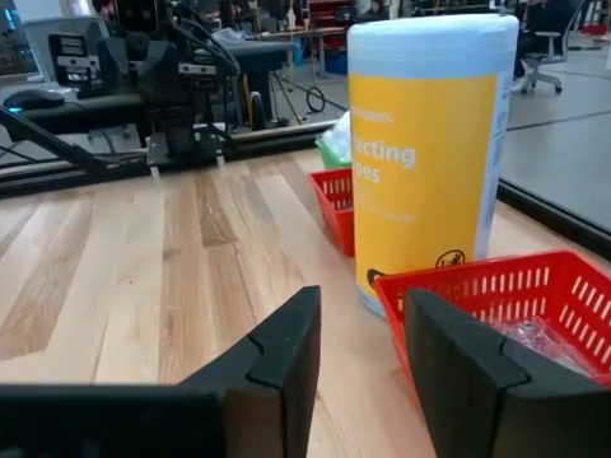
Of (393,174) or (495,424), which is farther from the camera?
(393,174)

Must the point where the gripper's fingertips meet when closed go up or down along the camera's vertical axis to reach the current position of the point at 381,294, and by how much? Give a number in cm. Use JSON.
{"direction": "down", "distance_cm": 2.5}

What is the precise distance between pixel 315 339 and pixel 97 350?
0.299 m

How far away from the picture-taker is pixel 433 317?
8.4 centimetres

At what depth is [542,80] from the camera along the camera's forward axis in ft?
16.841

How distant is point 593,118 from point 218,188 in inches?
182.48

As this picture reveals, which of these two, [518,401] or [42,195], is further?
[42,195]

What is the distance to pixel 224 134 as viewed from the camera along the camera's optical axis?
747 mm

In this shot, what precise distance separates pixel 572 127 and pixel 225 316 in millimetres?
4465

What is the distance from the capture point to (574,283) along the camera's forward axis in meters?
0.286

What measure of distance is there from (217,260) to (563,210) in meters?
0.374

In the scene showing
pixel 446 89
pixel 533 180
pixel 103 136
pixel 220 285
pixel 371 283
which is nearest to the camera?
pixel 446 89

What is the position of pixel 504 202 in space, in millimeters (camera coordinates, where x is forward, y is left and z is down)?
(494, -244, -32)

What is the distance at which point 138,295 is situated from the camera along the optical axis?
392mm

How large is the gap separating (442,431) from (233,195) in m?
0.536

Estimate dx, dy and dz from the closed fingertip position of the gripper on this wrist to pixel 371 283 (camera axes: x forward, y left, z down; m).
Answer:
(0.216, -0.036, 0.023)

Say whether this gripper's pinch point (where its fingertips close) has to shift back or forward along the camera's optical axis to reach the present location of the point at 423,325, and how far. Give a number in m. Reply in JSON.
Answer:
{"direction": "back", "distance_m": 0.020}

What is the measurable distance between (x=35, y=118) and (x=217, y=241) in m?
0.736

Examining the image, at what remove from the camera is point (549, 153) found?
3.288 meters

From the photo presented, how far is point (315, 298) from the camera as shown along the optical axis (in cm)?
9.7

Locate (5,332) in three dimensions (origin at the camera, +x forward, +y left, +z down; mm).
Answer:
(359, 254, 88)

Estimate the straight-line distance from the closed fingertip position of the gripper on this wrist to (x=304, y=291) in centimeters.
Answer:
1.8

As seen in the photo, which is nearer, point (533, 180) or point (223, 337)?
point (223, 337)

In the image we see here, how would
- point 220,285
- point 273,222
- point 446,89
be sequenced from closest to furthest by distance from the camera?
point 446,89, point 220,285, point 273,222

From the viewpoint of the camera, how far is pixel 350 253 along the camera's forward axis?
418mm

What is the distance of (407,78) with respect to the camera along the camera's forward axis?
235 mm

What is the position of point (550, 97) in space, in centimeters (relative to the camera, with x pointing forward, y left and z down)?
(489.1, -299.2, -160.9)
